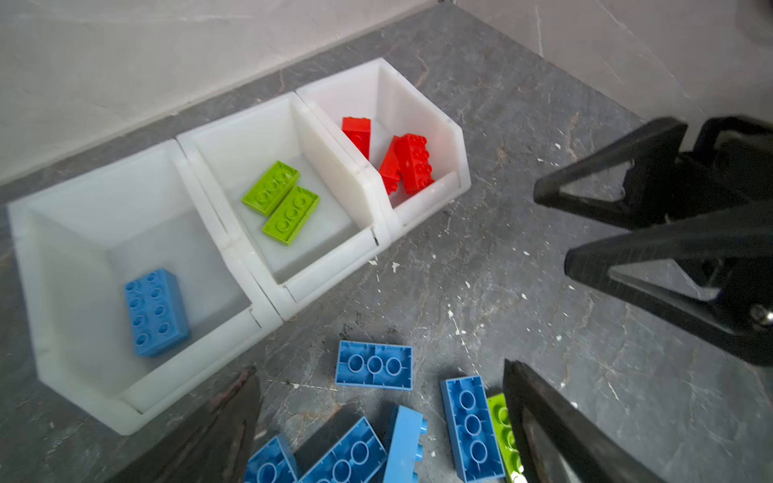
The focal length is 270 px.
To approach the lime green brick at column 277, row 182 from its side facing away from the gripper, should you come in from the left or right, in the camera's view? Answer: left
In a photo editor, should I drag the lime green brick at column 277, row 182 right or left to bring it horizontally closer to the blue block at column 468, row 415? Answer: right
